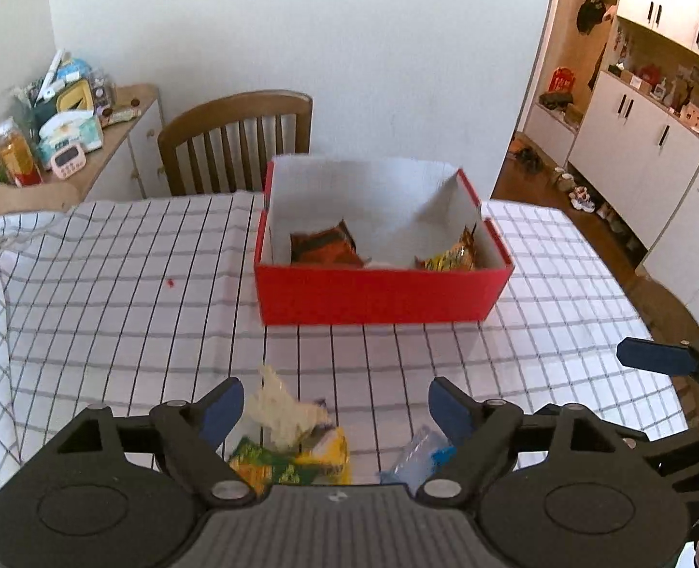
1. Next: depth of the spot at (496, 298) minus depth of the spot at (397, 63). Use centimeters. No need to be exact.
-59 cm
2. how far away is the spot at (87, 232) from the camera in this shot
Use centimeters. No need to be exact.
50 cm
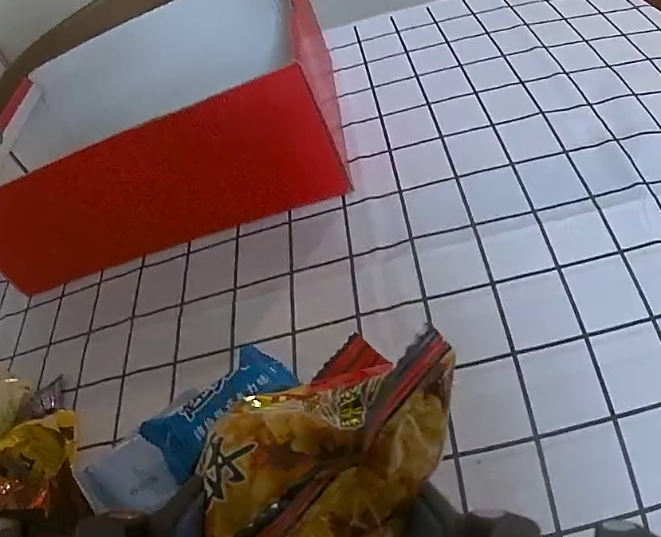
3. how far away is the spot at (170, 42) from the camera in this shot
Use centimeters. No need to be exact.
51 cm
